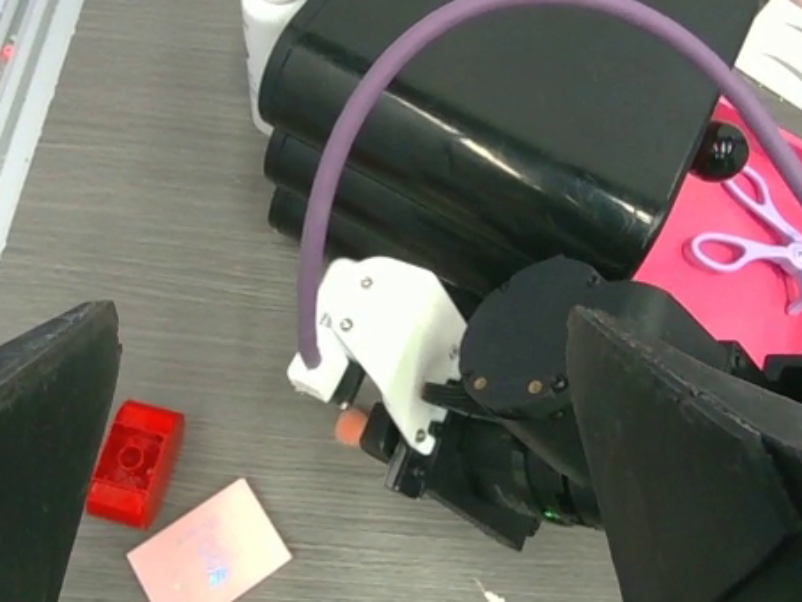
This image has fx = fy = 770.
Okay, and how long is the pink card? roughly 0.072 metres
How wide must the gripper open to fit around the pink card? roughly 0.050 metres
